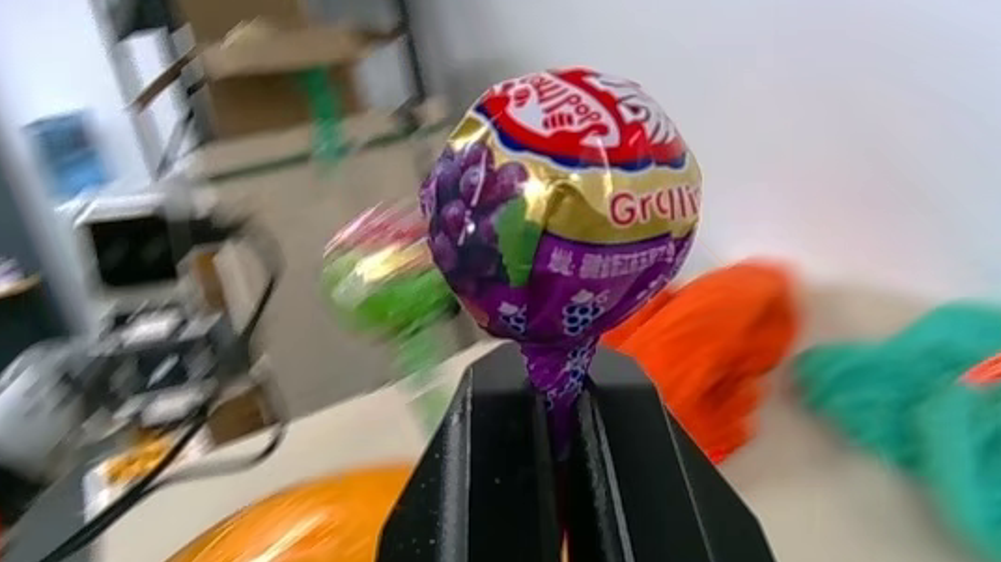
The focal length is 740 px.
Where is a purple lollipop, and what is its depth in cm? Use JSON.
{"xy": [564, 206], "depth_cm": 7.0}
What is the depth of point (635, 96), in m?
0.075
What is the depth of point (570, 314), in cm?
7.4
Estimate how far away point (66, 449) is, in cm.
37.6
